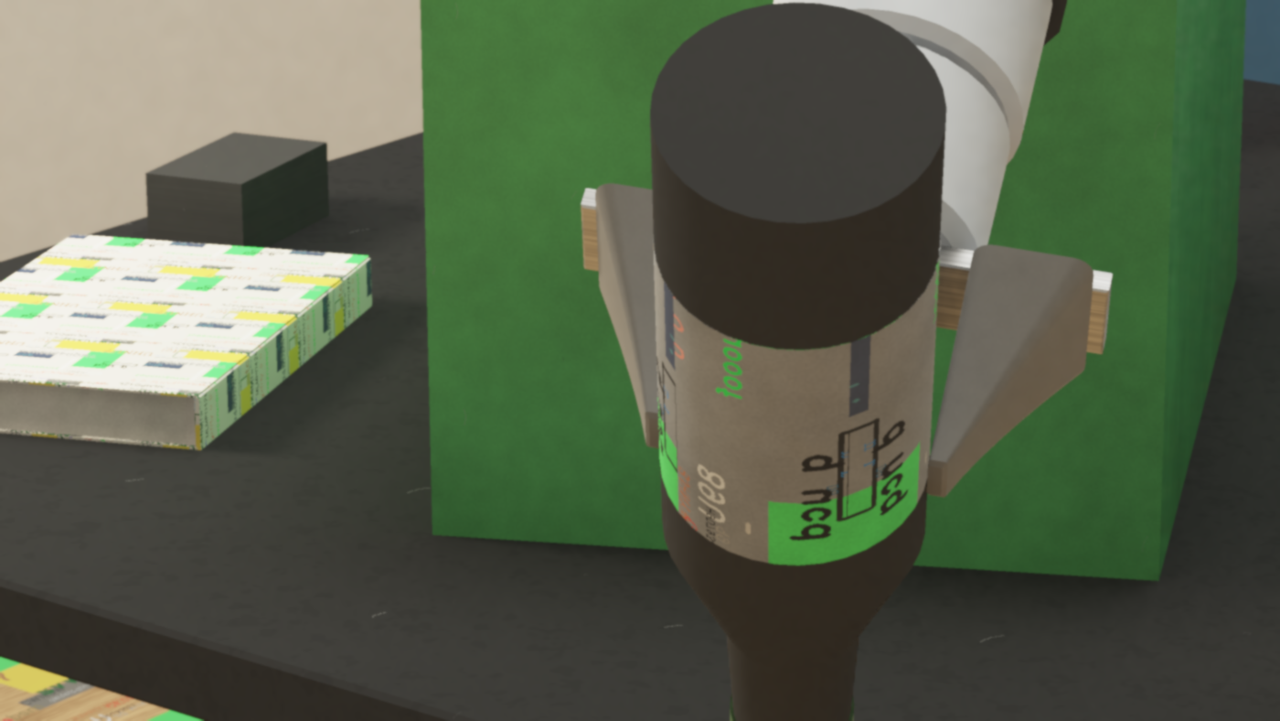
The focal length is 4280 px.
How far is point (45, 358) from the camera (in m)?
1.669
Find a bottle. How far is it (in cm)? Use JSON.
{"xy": [795, 335], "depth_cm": 87.4}
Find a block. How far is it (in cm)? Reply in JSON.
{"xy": [240, 191], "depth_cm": 187.0}
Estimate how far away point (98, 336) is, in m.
1.697
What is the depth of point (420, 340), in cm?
176.2
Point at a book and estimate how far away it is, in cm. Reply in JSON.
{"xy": [163, 335], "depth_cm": 169.7}
